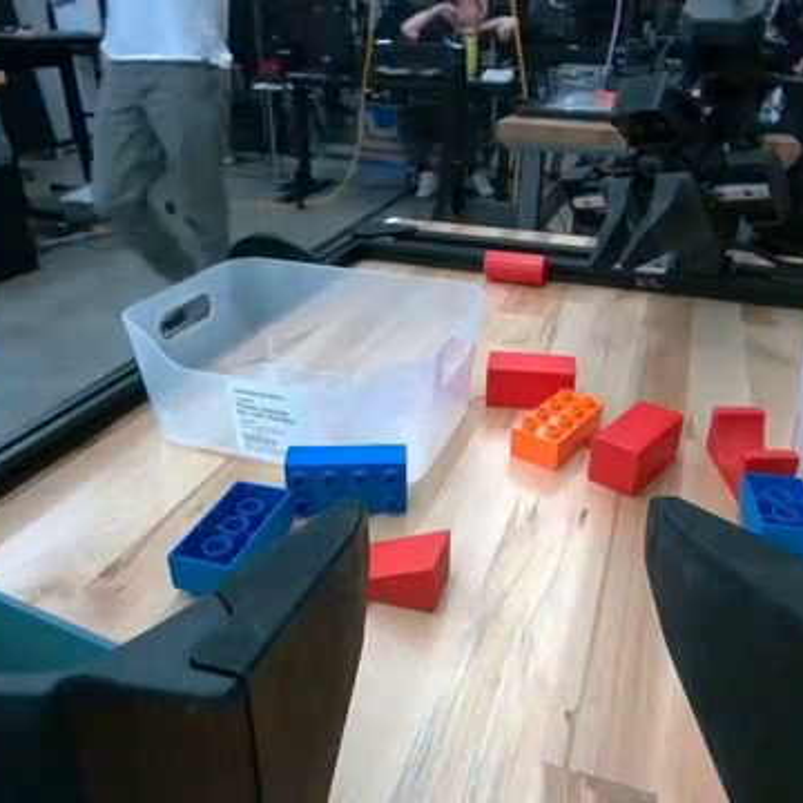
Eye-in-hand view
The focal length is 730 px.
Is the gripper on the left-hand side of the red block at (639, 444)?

yes

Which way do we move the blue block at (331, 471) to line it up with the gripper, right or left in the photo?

right

